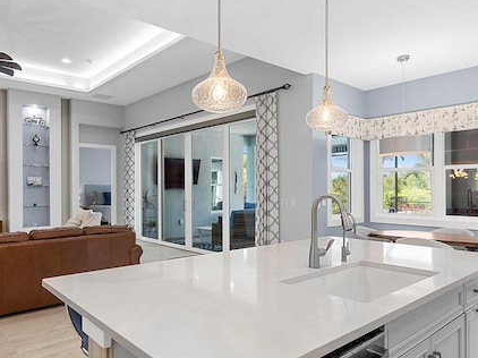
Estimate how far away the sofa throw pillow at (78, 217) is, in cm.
502.0
